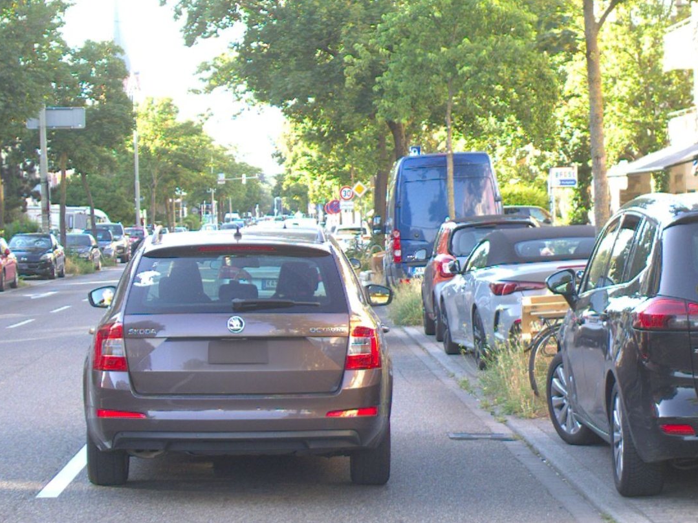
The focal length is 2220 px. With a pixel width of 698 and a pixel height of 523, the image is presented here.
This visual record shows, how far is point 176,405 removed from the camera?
11404 mm

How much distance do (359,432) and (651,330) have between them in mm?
1603

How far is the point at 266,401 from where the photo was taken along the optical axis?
1140cm

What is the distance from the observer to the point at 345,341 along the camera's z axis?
451 inches

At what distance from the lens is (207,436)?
11.4 metres

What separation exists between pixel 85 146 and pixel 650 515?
68488 mm

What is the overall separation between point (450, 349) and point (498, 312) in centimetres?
442

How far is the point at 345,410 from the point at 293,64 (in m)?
42.0

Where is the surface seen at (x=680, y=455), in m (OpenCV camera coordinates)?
(1.67, 0.97, 11.20)

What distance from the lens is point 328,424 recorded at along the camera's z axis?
11.5 meters

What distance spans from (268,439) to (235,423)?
0.19 metres

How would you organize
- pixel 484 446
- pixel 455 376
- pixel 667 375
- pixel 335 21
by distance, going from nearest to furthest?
pixel 667 375, pixel 484 446, pixel 455 376, pixel 335 21

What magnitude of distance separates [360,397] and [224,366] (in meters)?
0.72

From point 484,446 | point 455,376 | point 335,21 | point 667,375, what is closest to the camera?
point 667,375

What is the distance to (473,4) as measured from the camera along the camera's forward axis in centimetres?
3369

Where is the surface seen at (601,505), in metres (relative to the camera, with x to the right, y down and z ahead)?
(1.37, 1.32, 12.06)

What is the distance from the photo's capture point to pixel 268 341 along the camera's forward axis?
1139 cm

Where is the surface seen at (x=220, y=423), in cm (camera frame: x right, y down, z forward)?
(-66, 83, 1138)

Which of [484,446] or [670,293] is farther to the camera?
[484,446]

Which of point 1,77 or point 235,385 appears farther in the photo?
point 1,77

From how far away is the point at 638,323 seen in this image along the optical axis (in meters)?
11.3

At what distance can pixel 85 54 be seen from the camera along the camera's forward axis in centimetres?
6492
